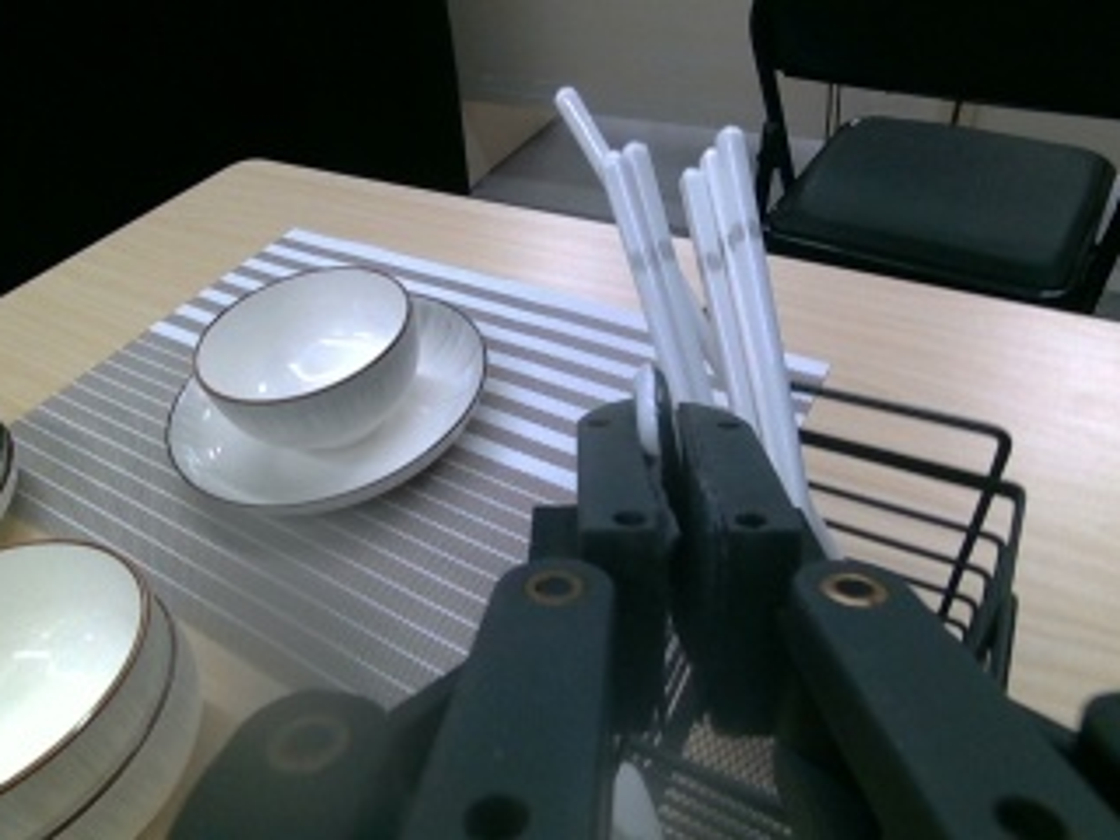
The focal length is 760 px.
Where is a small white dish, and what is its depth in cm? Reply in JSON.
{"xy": [278, 481], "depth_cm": 41.5}
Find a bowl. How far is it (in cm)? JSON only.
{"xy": [306, 355], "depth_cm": 43.6}
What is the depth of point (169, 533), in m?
0.40
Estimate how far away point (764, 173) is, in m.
1.04
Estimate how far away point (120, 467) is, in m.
0.45
